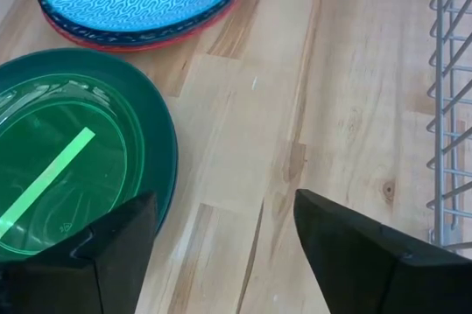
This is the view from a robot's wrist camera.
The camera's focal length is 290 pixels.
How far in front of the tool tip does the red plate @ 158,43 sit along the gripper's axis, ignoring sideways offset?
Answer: 6.5 in.
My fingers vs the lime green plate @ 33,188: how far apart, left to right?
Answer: 5.7 in left.
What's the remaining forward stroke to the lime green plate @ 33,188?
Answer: 3.9 in.
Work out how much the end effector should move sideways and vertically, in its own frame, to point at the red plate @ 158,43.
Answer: 2.1 in left; 2.3 in up.
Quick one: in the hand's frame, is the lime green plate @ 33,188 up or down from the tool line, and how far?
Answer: 1.8 in down.
